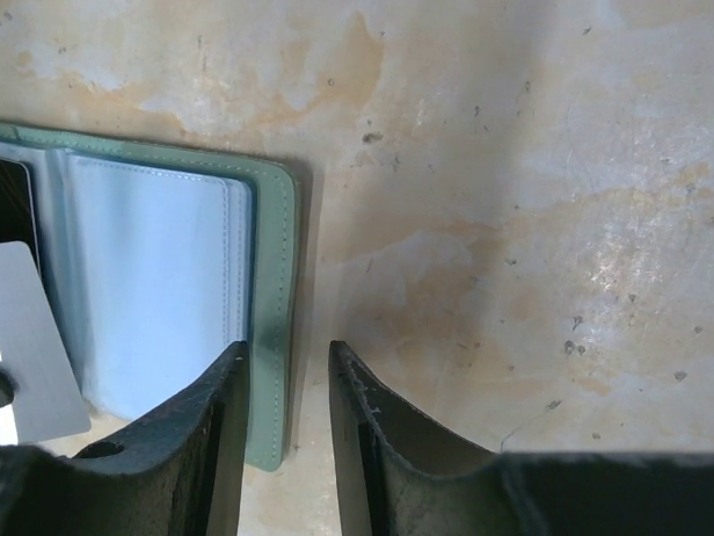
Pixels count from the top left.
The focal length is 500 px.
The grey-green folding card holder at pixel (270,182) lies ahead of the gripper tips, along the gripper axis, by 1.1 inches.
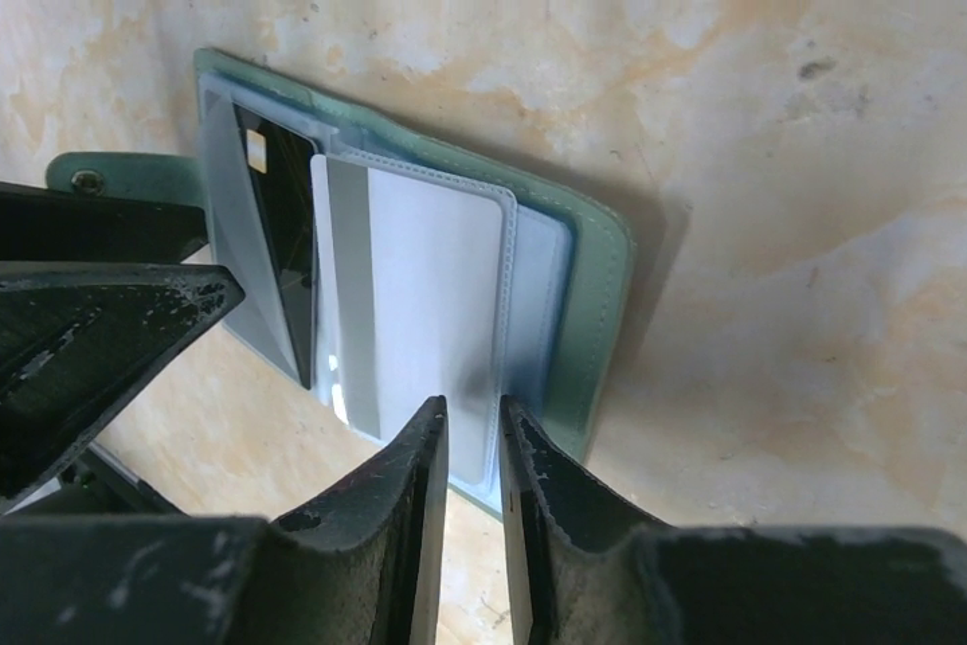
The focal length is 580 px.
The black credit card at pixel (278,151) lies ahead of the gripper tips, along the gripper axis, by 2.5 inches.
